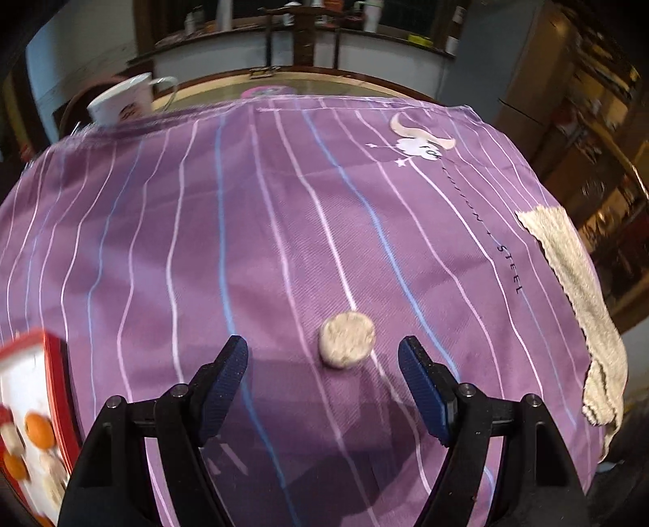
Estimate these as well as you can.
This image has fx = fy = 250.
Need depth of the purple striped cloth near (x=283, y=226) from the camera.
18.8 cm.
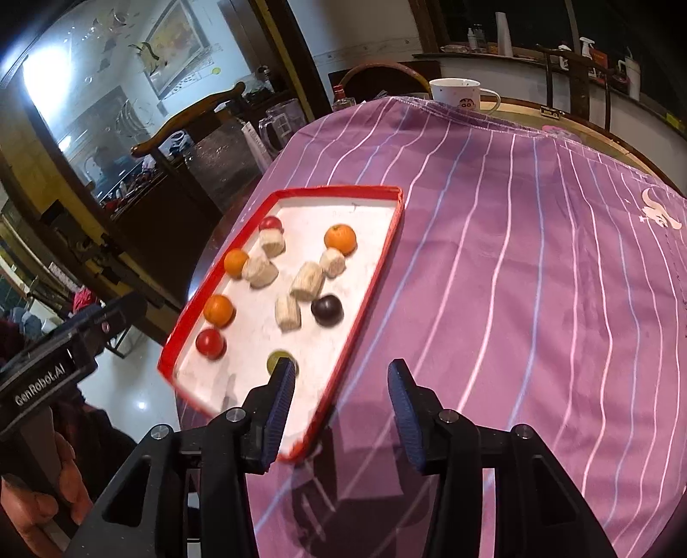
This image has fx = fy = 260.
Need depth of point (x=247, y=271) from the camera.
28.2 cm.
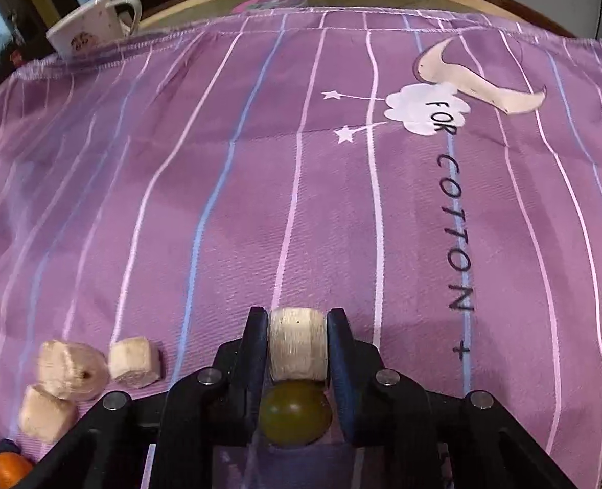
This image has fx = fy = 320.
Need depth of the pale chunk near (x=297, y=343) from the camera.
10.8 cm.
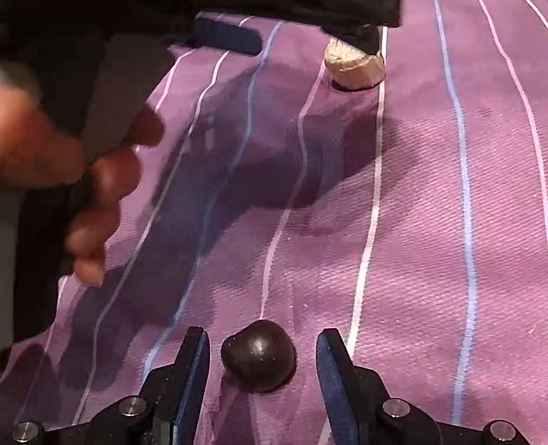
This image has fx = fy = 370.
Need depth of the dark round fruit near (x=258, y=362) from the camera.
12.5 cm.
